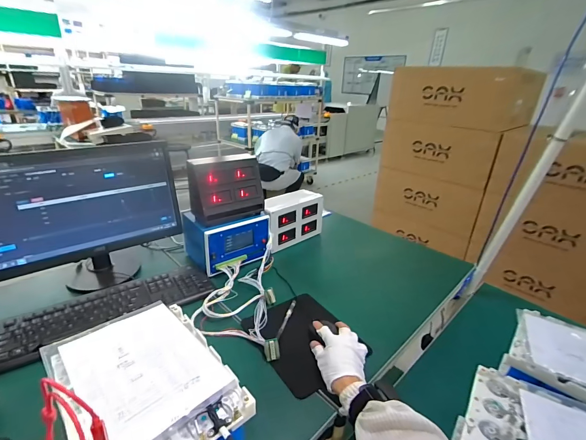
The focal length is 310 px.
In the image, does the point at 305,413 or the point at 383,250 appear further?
the point at 383,250

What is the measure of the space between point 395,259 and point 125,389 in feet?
3.332

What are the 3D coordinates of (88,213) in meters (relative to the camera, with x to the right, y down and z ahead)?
(-0.516, -0.016, 0.774)

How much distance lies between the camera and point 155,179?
85.3cm

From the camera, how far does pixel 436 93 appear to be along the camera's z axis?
1725 millimetres

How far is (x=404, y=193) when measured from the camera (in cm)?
195.8

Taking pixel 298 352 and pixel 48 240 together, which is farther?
pixel 48 240

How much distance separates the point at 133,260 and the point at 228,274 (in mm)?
312

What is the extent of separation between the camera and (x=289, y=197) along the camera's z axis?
103.5 centimetres

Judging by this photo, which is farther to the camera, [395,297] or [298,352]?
[395,297]

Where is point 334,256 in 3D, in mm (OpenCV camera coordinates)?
(188, 164, 1379)

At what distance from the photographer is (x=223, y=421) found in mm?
353

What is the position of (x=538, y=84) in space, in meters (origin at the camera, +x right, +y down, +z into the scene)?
(1.118, -0.617, 1.398)

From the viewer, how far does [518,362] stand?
524 mm

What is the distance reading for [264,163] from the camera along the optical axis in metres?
2.709

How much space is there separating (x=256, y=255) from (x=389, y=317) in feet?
2.248

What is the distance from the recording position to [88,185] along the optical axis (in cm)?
75.9

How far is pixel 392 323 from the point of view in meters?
1.264

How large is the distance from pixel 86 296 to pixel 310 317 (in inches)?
21.03

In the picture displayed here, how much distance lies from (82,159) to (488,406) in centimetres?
94.8

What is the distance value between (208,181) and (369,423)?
625 mm

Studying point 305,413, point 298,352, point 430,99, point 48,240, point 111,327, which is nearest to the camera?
point 111,327

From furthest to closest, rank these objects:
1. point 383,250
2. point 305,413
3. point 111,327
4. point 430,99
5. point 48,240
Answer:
point 430,99
point 383,250
point 48,240
point 305,413
point 111,327
